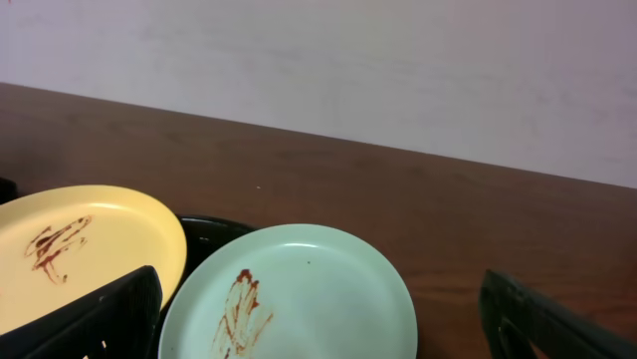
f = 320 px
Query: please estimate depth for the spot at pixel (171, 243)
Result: about 0.293 meters
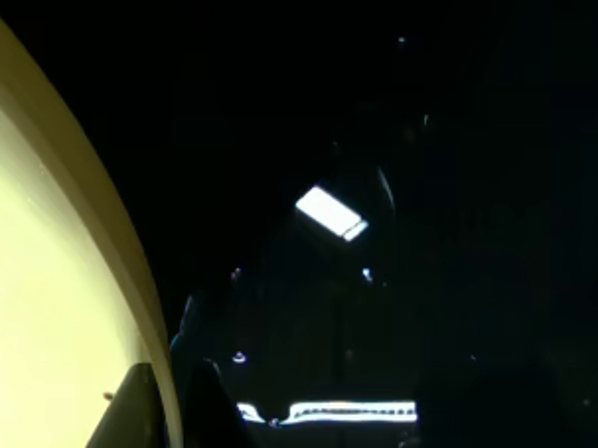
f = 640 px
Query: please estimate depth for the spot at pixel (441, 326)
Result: about 0.114 meters
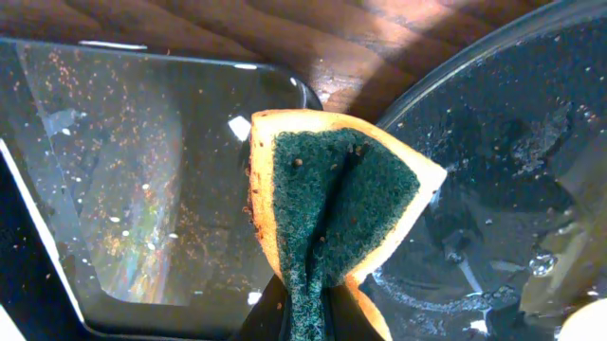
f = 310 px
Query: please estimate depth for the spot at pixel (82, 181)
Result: about 0.192 meters
